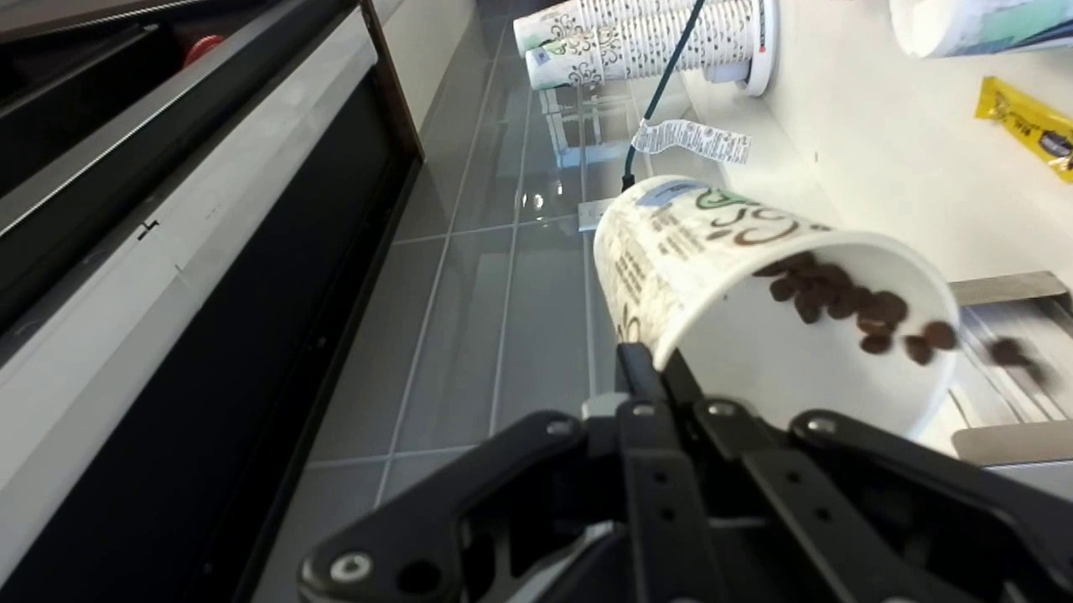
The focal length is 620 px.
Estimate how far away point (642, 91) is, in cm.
140.0
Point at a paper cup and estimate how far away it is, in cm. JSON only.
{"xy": [687, 237], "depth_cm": 17.5}
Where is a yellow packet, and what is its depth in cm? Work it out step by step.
Position in the image: (1034, 122)
Endpoints: (1020, 141), (1046, 105)
Size in pixels = √((1046 - 1020)² + (141 - 105)²) = 44 px
Real size ≈ 2.8 cm
Depth = focal length × real size / size in pixels = 620 × 2.8 / 44 = 39.5 cm
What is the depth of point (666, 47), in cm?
116.7
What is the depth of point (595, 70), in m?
1.21
